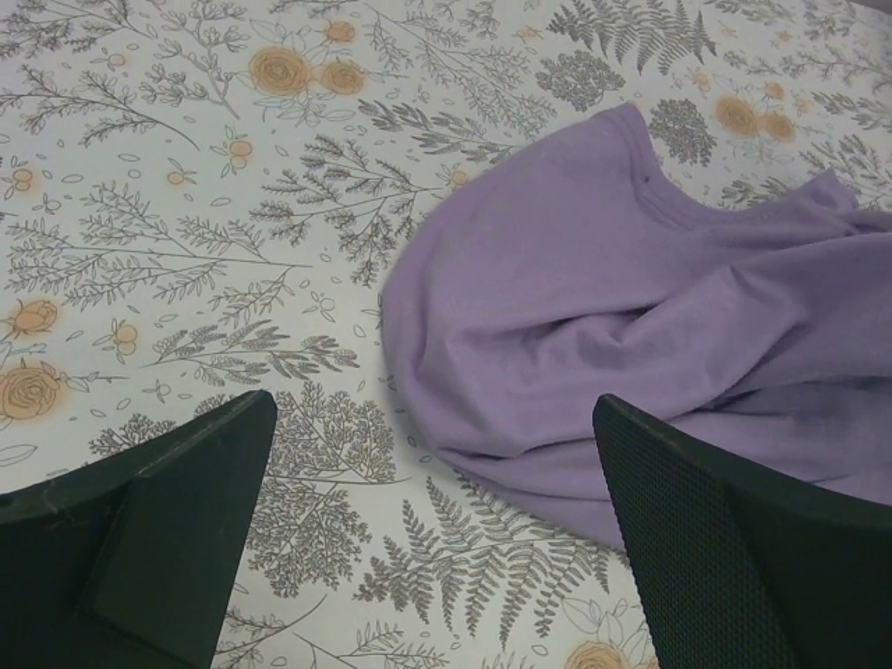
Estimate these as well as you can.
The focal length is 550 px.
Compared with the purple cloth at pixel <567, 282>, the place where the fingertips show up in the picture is lower.
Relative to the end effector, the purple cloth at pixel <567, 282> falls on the right.
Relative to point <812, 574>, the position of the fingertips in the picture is higher.
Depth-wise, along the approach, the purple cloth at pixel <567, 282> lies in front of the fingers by 147 millimeters.
